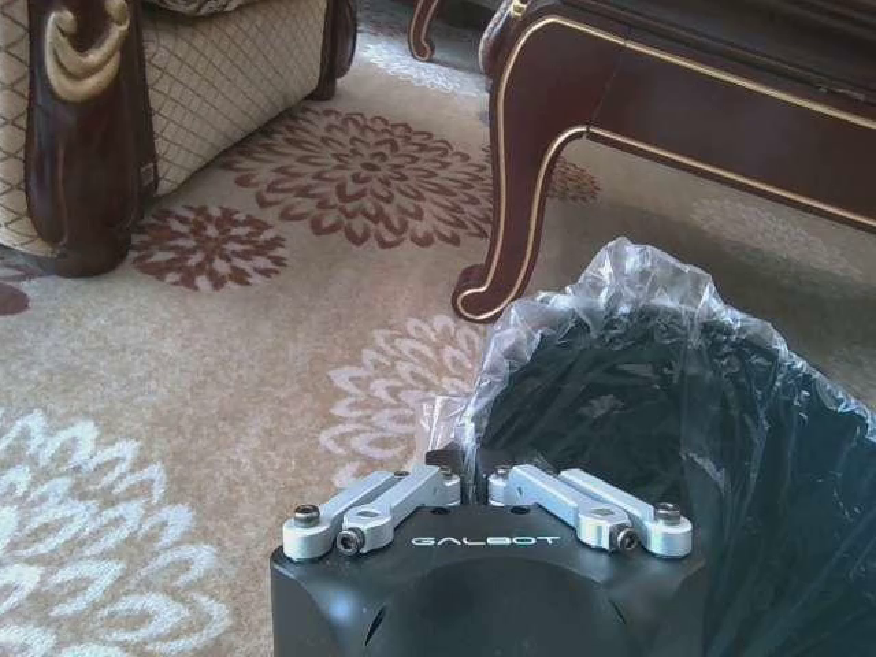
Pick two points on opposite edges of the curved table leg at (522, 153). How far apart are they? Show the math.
Physical span ≈ 38.7 cm
Edge pixels: (458, 312), (573, 29)
Span in the image = √((573 - 458)² + (312 - 29)²) = 305 px
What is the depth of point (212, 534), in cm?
47.8
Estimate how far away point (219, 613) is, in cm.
43.3
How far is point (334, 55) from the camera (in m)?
1.216
